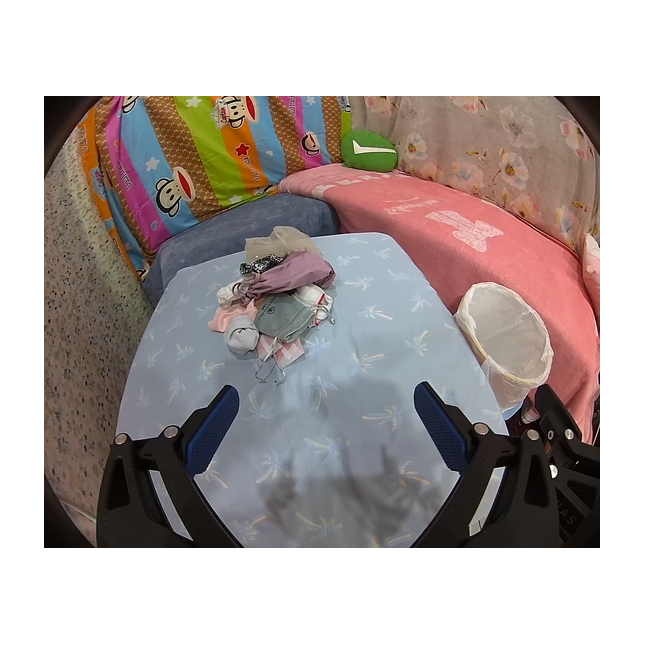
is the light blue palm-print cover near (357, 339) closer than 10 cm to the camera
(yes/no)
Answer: no
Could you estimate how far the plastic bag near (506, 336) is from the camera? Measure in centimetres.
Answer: around 39.3 cm
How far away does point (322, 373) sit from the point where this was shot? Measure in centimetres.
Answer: around 29.2 cm
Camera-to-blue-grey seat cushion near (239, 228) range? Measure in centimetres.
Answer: around 68.4 cm
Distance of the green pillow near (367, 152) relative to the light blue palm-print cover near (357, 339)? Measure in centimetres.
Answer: around 121.0 cm
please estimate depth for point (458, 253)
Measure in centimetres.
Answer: around 43.5 cm
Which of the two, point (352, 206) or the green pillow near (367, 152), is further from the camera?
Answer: the green pillow near (367, 152)
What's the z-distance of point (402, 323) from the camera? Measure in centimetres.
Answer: around 33.9 cm
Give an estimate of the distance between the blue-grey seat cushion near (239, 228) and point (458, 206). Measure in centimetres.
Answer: around 84.0 cm
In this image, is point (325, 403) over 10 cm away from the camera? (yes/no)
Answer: yes
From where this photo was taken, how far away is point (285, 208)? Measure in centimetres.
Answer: around 78.4 cm
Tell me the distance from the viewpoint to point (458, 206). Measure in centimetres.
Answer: around 61.9 cm
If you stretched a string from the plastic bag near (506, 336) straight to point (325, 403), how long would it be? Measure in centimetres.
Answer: around 47.4 cm
